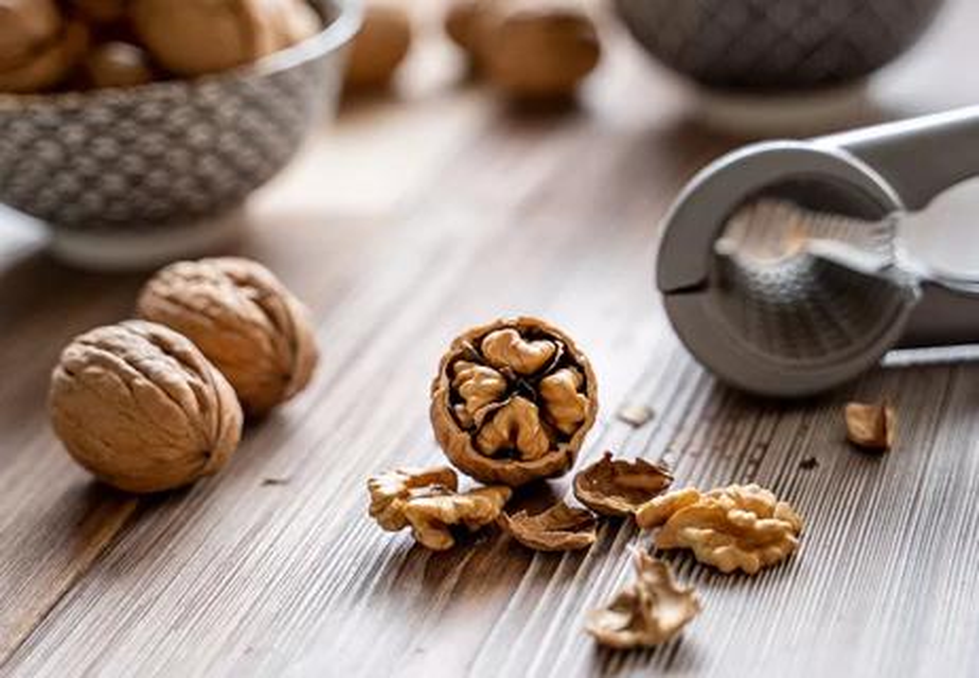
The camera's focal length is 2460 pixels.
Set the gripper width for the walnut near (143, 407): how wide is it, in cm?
3 centimeters wide.

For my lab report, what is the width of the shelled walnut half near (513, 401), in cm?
Around 3 centimeters, I'd say.

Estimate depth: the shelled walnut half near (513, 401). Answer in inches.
Estimated at 19 inches.

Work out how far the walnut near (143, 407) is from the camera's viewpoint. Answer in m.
It's roughly 0.49 meters from the lens.

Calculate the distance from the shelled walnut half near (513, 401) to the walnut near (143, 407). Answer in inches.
Estimated: 3 inches.

